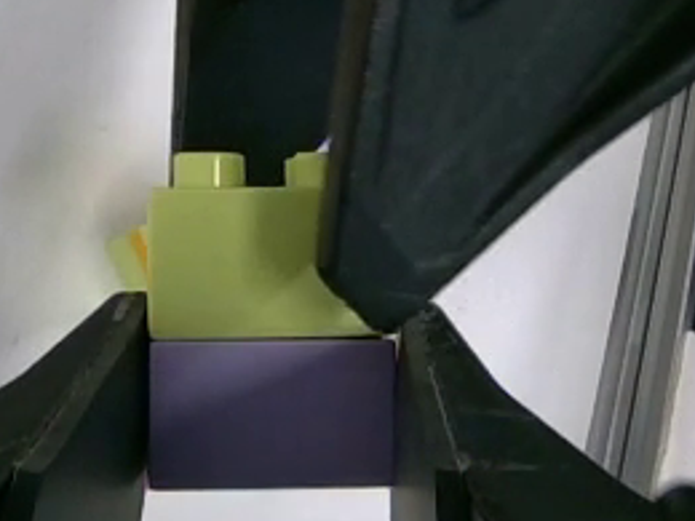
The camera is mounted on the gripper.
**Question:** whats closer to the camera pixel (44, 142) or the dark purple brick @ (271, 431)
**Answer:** The dark purple brick @ (271, 431)

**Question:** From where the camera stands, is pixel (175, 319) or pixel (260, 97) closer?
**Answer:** Pixel (175, 319)

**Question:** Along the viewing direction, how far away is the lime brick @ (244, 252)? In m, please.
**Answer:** 0.133 m

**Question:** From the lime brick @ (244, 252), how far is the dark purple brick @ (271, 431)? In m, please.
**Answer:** 0.023 m

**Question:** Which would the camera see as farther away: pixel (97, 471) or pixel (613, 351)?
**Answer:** Pixel (613, 351)

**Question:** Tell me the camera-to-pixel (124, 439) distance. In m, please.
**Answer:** 0.123 m

